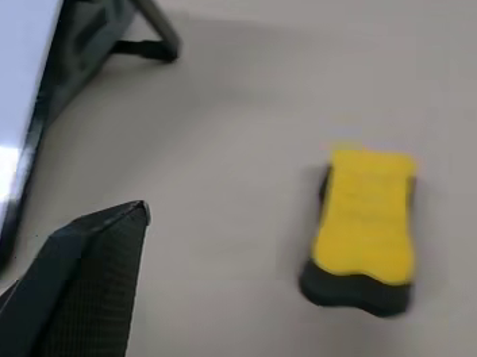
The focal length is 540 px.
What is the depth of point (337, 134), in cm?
25.7
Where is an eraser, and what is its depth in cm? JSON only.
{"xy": [365, 226], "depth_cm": 19.4}
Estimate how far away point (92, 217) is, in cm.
8.6
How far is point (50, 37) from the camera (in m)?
0.200
